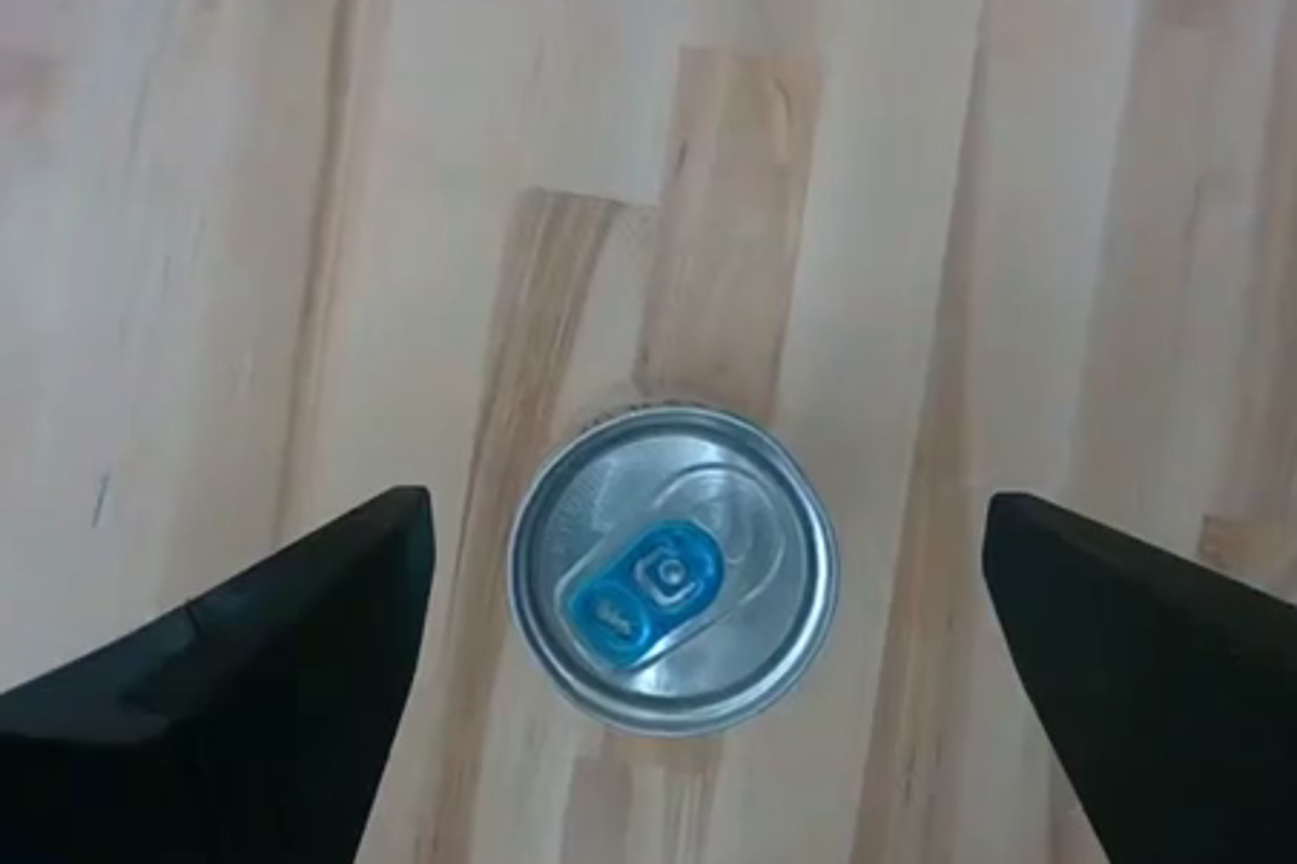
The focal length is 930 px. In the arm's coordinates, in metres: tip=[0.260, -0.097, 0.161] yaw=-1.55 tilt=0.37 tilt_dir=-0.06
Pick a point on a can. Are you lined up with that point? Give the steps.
Can: pixel (675, 564)
Going straight down, the gripper lands at: (687, 494)
Error right in the picture ≈ -0.001 m
Error up in the picture ≈ -0.011 m
Picture right, in the arm's axes = (cos(yaw), sin(yaw)) = (cos(-1.55), sin(-1.55)) = (0.021, -1.000)
Picture up, in the arm's axes = (-sin(yaw), cos(yaw)) = (1.000, 0.021)
Move = error right × picture right + error up × picture up = -0.001 × (0.021, -1.000) + (-0.011) × (1.000, 0.021) = (-0.011, 0.001) m
Target = tip + move = (0.260, -0.097) + (-0.011, 0.001) = (0.249, -0.096) m
Distance to move = √((-0.011)² + 0.001²) = 0.011 m
Lined up (within 0.02 m)? 0.011 < 0.02, so yes
